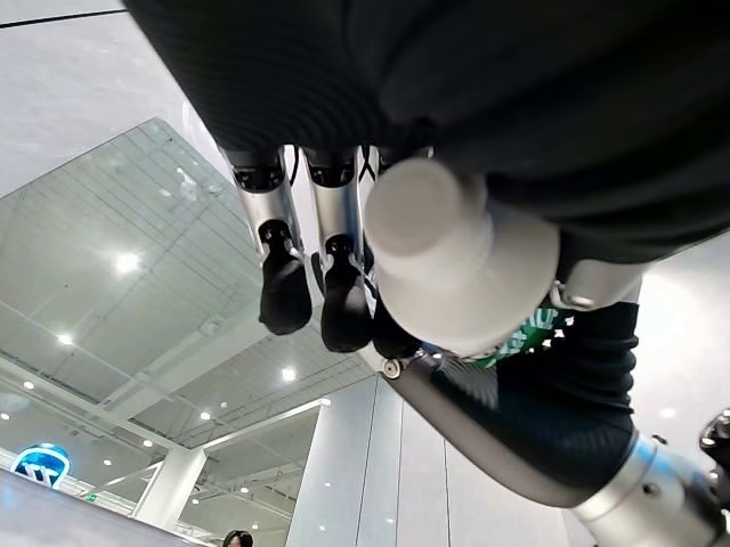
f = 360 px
### Let me know whether pixel x=422, y=356 is farther from the camera than 40 cm. True or false?
False.

### Work out how far pixel x=692, y=223 is from the camera's viewpoint.
5.7 cm.

### Do you think pixel x=614, y=318 or pixel x=267, y=205 is closer to the camera?
Pixel x=267, y=205.

### What depth does the camera see pixel x=600, y=267 at?
8.7 cm.

### From where this photo was taken, how far away is pixel x=413, y=479?
161.4 cm.

### quick q: pixel x=535, y=344 under 10 cm from the cam? True or false?
False.

